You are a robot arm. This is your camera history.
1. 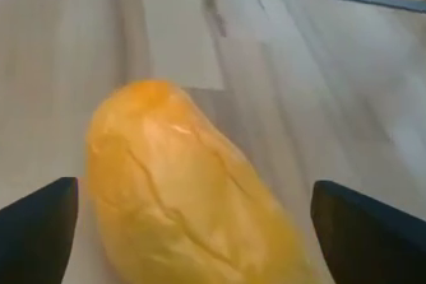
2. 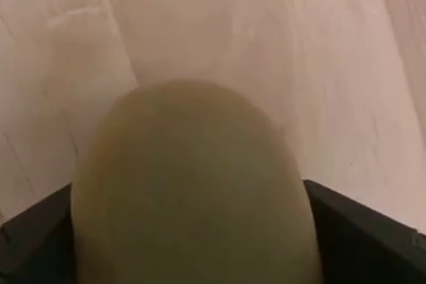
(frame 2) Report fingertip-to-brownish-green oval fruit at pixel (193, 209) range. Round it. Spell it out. Four centimetres.
